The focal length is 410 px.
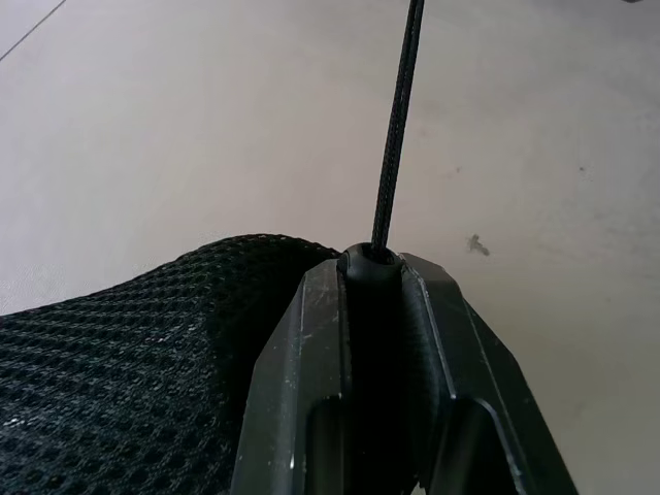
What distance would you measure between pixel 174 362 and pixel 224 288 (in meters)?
0.018

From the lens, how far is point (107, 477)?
0.237ft

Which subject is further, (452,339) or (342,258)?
(342,258)

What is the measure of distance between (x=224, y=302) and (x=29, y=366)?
4.4 cm

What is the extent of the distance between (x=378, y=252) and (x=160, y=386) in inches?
2.09

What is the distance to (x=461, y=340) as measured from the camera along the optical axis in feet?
0.208

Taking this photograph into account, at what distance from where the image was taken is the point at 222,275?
9.3cm

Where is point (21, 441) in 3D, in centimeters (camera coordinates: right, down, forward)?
(-5.9, 3.7, 7.7)

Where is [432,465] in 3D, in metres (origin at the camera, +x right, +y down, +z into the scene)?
(0.016, 0.033, 0.062)

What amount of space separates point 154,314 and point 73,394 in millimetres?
21

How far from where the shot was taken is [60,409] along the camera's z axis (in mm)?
79

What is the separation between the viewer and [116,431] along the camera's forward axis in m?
0.076

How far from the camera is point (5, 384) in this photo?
8.3 centimetres

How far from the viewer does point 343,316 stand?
2.72 inches

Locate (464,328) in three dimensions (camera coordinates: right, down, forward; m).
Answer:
(0.022, 0.013, 0.066)

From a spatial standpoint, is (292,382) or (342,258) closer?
(292,382)

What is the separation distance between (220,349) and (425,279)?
43mm

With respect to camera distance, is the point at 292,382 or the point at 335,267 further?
the point at 335,267

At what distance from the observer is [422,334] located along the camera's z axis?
65 mm

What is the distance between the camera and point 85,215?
0.175 metres
